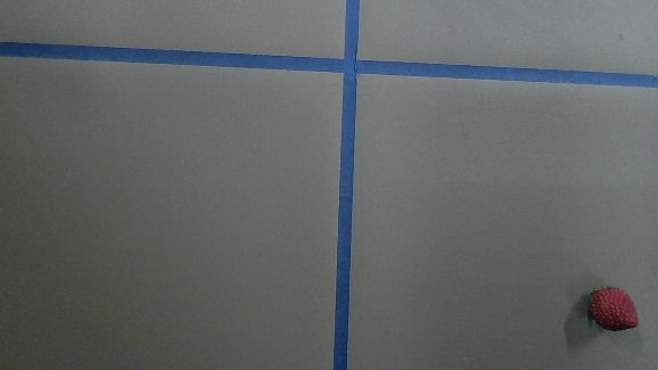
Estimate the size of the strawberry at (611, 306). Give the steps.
True size ≈ 3.0 cm
Endpoints: (608, 287), (616, 331)
Size in pixels = √((616 − 608)² + (331 − 287)²) = 45 px
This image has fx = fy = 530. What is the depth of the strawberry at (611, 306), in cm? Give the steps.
Distance = focal length × true size / size in pixels = 530 × 3.0 / 45 = 35.3 cm
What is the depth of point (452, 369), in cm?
39.2
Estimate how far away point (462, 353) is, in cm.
39.3
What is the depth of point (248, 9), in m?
0.376
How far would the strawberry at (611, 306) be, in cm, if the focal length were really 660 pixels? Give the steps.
Distance = focal length × true size / size in pixels = 660 × 3.0 / 45 = 44.0 cm
